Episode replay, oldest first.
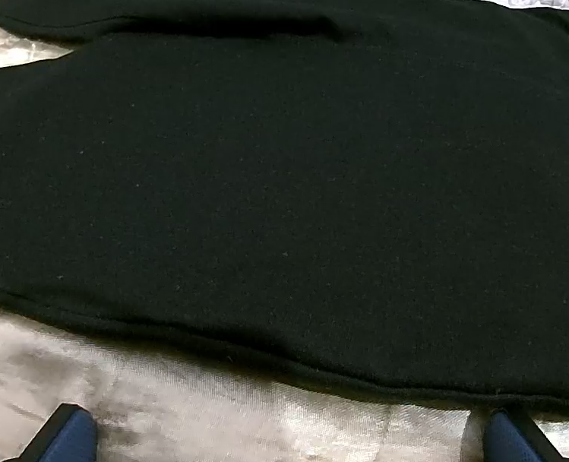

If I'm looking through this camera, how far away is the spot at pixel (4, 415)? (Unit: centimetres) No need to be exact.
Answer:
10
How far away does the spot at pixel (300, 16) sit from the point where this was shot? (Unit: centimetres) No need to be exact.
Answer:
23
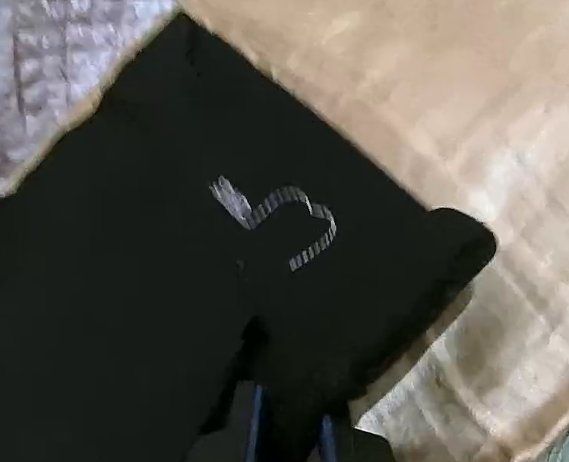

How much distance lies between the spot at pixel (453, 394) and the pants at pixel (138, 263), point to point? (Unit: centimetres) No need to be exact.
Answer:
14
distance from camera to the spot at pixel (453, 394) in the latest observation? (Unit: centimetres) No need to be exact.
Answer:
12
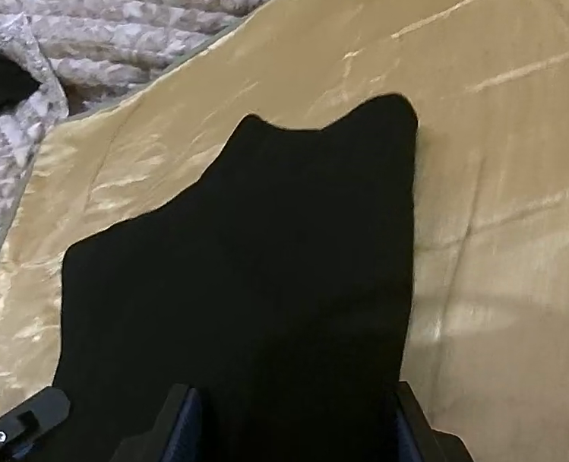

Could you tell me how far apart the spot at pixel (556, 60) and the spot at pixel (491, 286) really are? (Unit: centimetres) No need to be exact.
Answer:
10
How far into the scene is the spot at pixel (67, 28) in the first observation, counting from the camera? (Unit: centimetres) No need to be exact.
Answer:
26
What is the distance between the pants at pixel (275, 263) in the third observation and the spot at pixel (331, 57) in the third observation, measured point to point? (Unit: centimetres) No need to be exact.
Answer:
15
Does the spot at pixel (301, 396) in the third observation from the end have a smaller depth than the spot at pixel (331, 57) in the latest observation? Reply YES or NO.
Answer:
YES
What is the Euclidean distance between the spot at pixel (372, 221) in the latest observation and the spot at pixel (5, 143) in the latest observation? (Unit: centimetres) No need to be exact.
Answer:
58
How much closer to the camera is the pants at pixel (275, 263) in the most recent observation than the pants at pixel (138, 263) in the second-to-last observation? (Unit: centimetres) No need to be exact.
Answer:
4
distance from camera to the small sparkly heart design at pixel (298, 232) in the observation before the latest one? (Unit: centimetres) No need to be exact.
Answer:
16
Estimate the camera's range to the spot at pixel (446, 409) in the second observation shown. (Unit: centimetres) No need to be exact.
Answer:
12
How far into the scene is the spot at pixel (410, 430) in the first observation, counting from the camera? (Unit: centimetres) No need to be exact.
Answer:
10
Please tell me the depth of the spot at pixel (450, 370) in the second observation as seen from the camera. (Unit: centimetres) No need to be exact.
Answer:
12
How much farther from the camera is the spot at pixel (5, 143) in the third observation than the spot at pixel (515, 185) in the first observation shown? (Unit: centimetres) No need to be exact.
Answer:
39
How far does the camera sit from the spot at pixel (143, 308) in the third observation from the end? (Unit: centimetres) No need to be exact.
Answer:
12
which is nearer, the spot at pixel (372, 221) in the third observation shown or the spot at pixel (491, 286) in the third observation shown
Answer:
spot at pixel (491, 286) in the third observation shown
